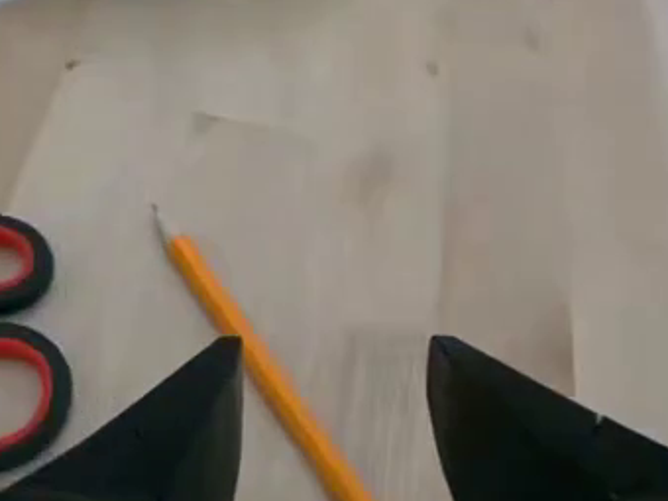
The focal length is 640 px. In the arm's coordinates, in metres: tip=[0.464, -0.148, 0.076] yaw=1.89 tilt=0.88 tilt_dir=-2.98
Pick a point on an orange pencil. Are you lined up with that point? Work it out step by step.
Orange pencil: at (336, 474)
Going straight down, the gripper lands at: (258, 451)
Offset right in the image ≈ 0.021 m
Offset up in the image ≈ -0.006 m
Image right, in the arm's axes = (cos(yaw), sin(yaw)) = (cos(1.89), sin(1.89)) = (-0.314, 0.949)
Image up, in the arm's axes = (-sin(yaw), cos(yaw)) = (-0.949, -0.314)
Move = offset right × image right + offset up × image up = 0.021 × (-0.314, 0.949) + (-0.006) × (-0.949, -0.314) = (-0.001, 0.022) m
Goal = tip + move = (0.464, -0.148) + (-0.001, 0.022) = (0.463, -0.126) m
Distance to move = √((-0.001)² + 0.022²) = 0.022 m
Lined up (within 0.02 m)? 0.022 ≥ 0.02, so no
